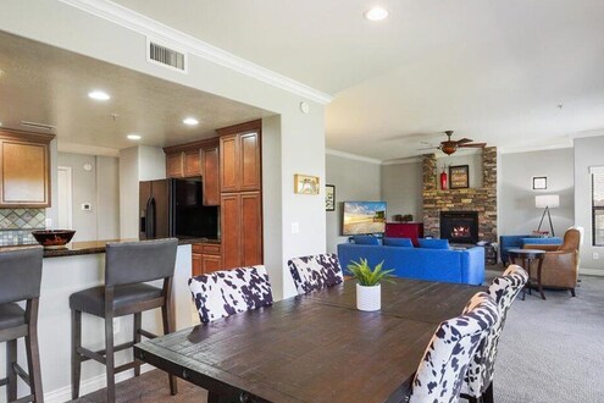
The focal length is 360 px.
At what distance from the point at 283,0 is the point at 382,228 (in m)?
8.12

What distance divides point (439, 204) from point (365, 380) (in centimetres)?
864

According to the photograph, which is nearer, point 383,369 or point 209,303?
point 383,369

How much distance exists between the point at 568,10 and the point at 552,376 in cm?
272

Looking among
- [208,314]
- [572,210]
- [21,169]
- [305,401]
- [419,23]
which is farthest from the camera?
[572,210]

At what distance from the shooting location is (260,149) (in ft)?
13.1

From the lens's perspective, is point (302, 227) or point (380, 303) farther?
point (302, 227)

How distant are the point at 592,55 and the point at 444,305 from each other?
307 cm

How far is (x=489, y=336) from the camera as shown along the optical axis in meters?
1.74

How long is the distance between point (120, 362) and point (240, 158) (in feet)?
7.52

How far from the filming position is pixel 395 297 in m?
2.20

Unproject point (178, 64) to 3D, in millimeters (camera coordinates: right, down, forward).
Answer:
(-928, -1045, 2899)

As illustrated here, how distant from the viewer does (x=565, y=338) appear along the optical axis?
3.39 m

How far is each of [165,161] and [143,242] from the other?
371cm

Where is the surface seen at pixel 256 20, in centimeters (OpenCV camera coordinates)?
(-31, -127, 263)

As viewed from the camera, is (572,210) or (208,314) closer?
(208,314)

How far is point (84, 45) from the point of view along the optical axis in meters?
2.40

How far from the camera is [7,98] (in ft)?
11.1

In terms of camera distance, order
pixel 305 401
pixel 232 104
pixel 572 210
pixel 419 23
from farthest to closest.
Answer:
1. pixel 572 210
2. pixel 232 104
3. pixel 419 23
4. pixel 305 401

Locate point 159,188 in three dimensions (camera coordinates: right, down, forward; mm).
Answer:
(-1958, -170, 5236)

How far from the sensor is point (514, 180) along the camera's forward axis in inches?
318

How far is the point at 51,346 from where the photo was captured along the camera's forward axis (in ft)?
8.50

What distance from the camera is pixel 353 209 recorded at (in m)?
9.29
